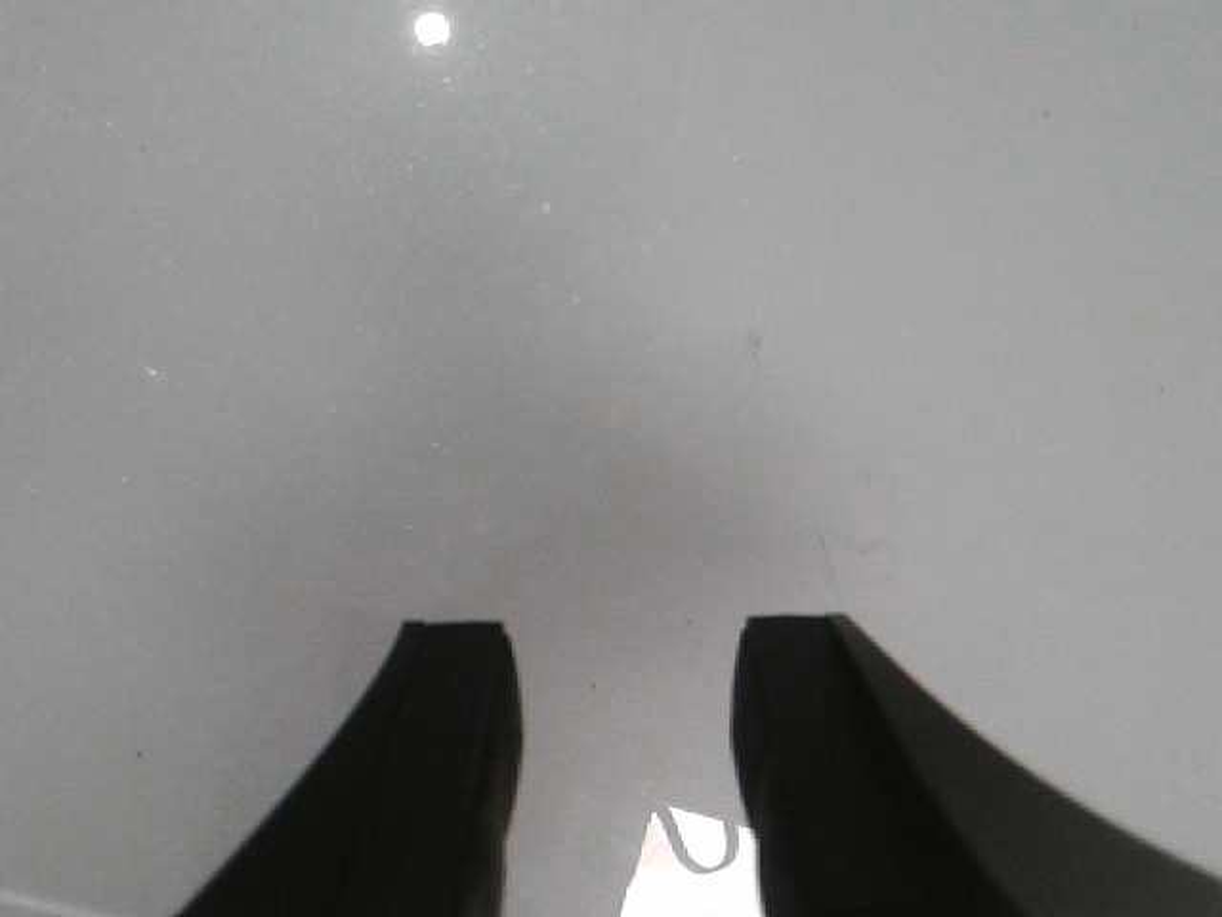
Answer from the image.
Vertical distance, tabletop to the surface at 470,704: 14.4 cm.
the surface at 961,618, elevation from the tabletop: 0.0 cm.
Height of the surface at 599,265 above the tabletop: 0.0 cm.
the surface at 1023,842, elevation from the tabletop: 16.9 cm.
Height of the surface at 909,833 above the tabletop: 16.1 cm.
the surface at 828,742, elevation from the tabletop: 15.0 cm.
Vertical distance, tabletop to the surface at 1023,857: 17.0 cm.
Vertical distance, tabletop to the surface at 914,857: 16.2 cm.
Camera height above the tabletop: 24.2 cm.
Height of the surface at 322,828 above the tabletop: 16.0 cm.
